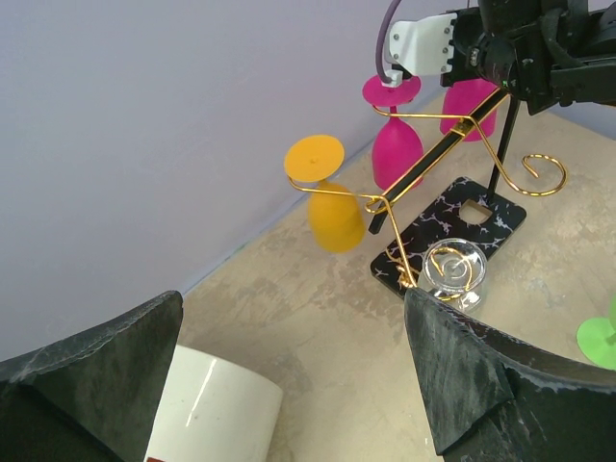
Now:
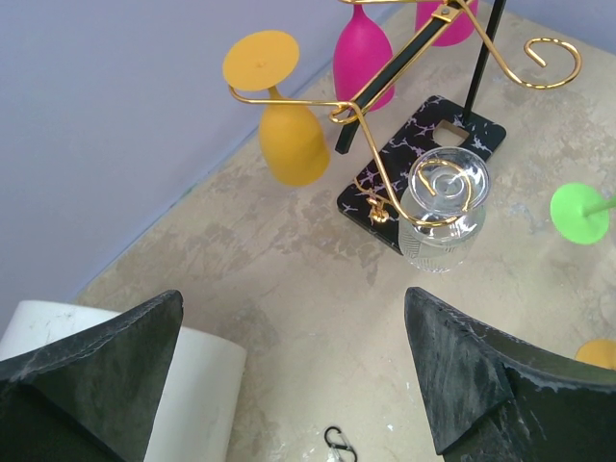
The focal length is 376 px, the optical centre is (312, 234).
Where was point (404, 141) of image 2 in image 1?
[433, 216]
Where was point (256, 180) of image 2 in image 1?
[301, 242]
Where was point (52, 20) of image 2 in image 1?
[161, 120]
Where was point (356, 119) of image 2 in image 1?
[385, 210]
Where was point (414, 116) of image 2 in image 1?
[443, 195]
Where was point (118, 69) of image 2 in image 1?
[200, 152]
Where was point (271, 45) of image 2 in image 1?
[323, 147]
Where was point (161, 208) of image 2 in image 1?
[218, 260]
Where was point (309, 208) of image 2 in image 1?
[345, 270]
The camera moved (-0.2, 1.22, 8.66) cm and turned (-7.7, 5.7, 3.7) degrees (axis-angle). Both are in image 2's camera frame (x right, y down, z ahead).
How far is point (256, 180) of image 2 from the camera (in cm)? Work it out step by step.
In image 1: (301, 242)
Lens distortion: small
With the camera's turn undone = (301, 242) rotated by (7.7, -5.7, -3.7) degrees = (262, 193)
Disparity in y = 193 - 180 = 13 px
Pixels from centre = 193 - 234 = -41 px
Depth = (focal length × move down - pixels from centre × move ahead) / disparity = (376 × 1.22 - (-41) × 8.66) / 13 = (458.72 - (-355.06)) / 13 = 813.78 / 13 = 62.6 cm
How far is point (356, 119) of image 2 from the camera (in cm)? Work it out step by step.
In image 1: (385, 210)
Lens distortion: small
With the camera's turn undone = (385, 210) rotated by (7.7, -5.7, -3.7) degrees = (344, 156)
Disparity in y = 156 - 119 = 37 px
Pixels from centre = 156 - 234 = -78 px
Depth = (focal length × move down - pixels from centre × move ahead) / disparity = (376 × 1.22 - (-78) × 8.66) / 37 = (458.72 - (-675.48)) / 37 = 1134.2 / 37 = 30.7 cm
